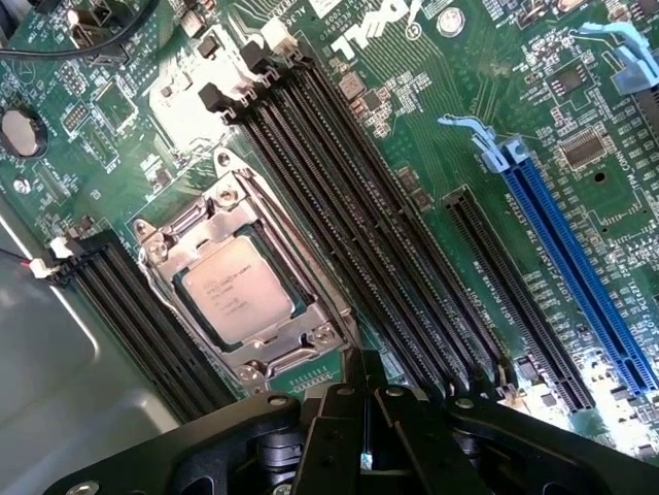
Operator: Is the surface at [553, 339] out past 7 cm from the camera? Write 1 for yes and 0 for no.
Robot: 1
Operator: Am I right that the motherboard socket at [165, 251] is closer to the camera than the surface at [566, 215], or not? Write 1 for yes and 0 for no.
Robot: 0
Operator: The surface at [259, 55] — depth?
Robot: 12.6 cm
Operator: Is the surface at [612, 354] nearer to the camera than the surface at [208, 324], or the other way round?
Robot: the surface at [612, 354]
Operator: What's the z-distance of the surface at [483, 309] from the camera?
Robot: 15.1 cm
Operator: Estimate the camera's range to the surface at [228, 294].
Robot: 17.4 cm
